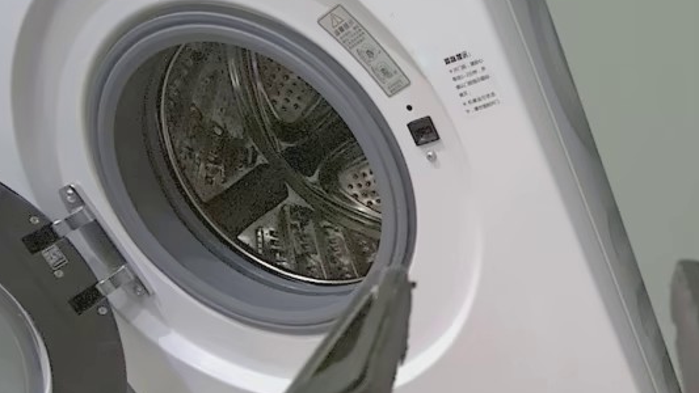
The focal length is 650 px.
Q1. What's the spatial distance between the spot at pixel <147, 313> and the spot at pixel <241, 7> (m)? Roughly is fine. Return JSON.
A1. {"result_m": 0.39}

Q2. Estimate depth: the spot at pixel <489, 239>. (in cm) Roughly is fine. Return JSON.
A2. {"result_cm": 55}

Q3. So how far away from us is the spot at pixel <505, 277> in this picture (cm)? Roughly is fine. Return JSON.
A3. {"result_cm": 56}

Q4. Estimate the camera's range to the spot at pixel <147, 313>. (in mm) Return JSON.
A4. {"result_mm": 802}

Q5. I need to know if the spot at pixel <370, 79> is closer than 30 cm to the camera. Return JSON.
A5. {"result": false}

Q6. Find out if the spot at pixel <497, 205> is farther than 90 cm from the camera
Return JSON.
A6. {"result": false}

